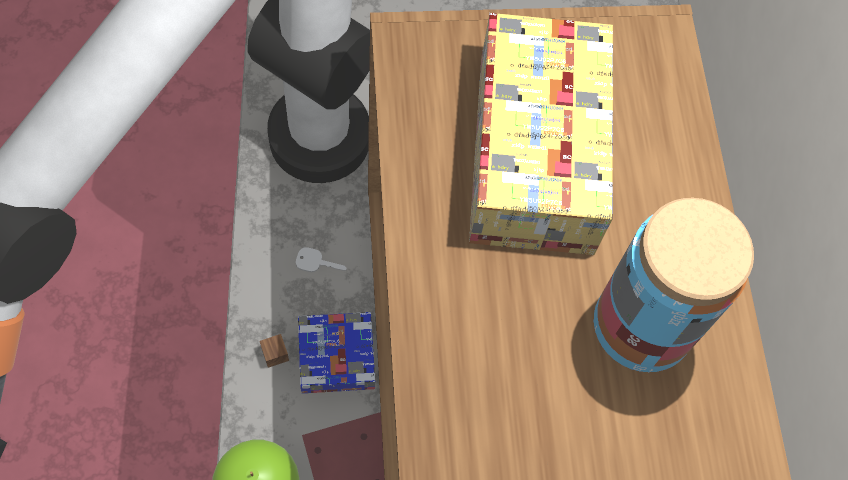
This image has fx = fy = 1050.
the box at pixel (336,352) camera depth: 107.1 cm
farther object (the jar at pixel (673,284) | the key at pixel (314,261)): the key
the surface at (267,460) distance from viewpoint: 97.7 cm
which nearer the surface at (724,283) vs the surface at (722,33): the surface at (724,283)
